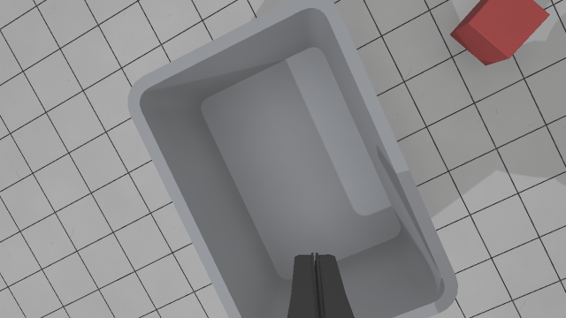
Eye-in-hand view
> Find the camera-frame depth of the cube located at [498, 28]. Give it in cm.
around 18.1 centimetres
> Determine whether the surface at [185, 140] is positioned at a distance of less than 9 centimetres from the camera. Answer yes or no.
no
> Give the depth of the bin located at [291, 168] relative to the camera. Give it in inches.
around 8.8 inches
